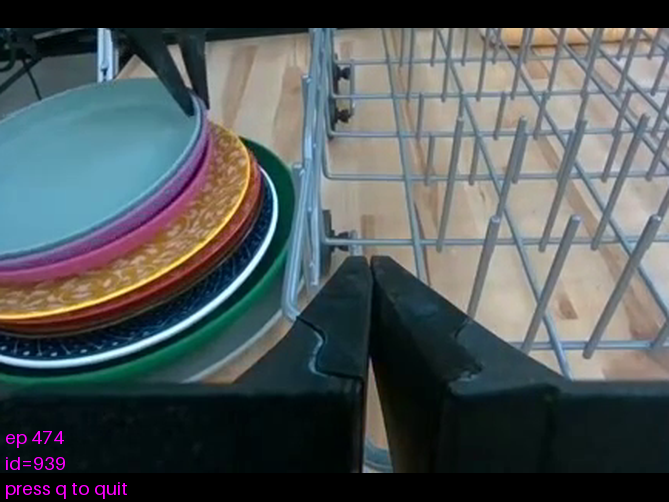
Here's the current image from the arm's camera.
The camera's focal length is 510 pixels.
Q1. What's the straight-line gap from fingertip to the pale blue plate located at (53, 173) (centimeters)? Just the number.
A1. 33.1

